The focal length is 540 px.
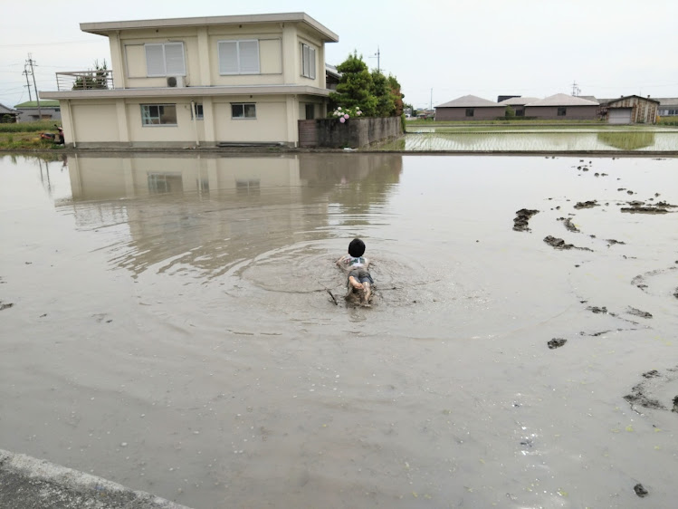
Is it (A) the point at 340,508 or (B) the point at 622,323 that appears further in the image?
(B) the point at 622,323

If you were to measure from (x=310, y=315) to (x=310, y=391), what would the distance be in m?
1.50

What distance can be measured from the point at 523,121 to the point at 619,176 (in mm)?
48681

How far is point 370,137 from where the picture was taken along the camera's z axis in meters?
30.1

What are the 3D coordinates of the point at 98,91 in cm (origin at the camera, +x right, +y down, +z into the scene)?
(-1239, -841, 2796)

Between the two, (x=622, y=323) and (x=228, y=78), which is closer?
(x=622, y=323)

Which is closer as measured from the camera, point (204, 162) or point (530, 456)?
point (530, 456)

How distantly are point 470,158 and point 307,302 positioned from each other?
18.2m

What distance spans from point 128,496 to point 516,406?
2.61 metres

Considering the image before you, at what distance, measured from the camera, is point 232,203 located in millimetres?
12135

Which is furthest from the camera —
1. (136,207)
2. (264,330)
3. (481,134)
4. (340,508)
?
(481,134)

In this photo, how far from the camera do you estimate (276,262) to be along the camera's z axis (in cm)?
735

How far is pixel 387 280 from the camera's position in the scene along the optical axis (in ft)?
21.6

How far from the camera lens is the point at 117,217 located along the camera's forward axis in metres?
10.6

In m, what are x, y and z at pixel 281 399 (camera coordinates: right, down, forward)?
(-0.43, 1.07, 4.00)

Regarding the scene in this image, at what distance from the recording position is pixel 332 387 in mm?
4172

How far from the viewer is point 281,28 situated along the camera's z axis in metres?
25.7

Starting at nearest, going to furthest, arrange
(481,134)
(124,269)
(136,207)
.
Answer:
(124,269) < (136,207) < (481,134)

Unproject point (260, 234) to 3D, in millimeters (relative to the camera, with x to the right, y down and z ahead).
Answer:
(-1305, -338, 9001)

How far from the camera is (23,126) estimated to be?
1937 inches

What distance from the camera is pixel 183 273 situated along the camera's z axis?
22.9 ft

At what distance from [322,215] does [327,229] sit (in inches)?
54.5

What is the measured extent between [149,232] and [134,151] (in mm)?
20507
